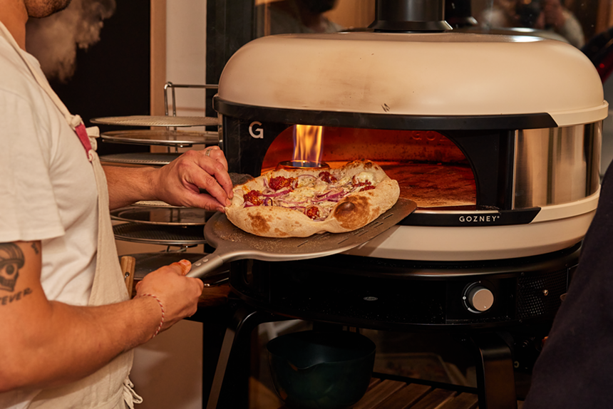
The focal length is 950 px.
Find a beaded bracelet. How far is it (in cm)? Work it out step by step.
Position in the image: (162, 313)
Edge pixels: (152, 294), (159, 333)
Size in the image = √((159 - 152)² + (333 - 294)²) = 40 px
Actual size ≈ 5.5 cm
Distance from the camera = focal length × actual size / size in the image = 950 × 5.5 / 40 = 130.6 cm
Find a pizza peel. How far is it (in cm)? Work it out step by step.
Position in the image: (288, 246)
Edge pixels: (192, 265), (414, 209)
Size in the image = √((414 - 192)² + (265 - 209)²) = 229 px
Actual size ≈ 35.8 cm
Distance from the camera = focal length × actual size / size in the image = 950 × 35.8 / 229 = 148.5 cm
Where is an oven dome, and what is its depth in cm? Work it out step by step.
Position in the image: (417, 75)
Edge pixels: (223, 72), (599, 80)
Size in the image = √((599 - 223)² + (80 - 72)²) = 376 px
Actual size ≈ 63.1 cm
Distance from the camera = focal length × actual size / size in the image = 950 × 63.1 / 376 = 159.4 cm
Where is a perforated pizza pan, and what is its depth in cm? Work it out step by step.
Position in the image: (157, 121)
Edge pixels: (90, 121), (219, 121)
Size in the image = 219 - 90 = 129 px
Actual size ≈ 27.9 cm
Distance from the camera = focal length × actual size / size in the image = 950 × 27.9 / 129 = 205.5 cm
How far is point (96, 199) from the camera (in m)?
1.35
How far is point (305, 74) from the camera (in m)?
1.62
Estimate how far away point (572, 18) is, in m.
2.10
